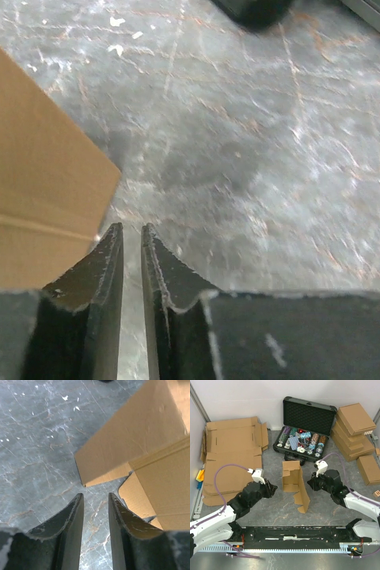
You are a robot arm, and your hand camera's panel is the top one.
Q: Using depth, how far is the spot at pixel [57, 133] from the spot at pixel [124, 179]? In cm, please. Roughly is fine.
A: Around 10 cm, point to point.
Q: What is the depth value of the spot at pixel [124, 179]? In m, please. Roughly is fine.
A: The camera is 0.24 m from the spot at pixel [124, 179].
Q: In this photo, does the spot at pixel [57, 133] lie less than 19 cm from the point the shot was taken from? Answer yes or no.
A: Yes.
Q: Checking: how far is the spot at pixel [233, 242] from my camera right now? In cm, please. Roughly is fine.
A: Roughly 22 cm.
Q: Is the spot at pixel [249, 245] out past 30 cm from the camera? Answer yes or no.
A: No.
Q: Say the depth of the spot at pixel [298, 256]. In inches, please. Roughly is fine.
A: Maybe 9 in.
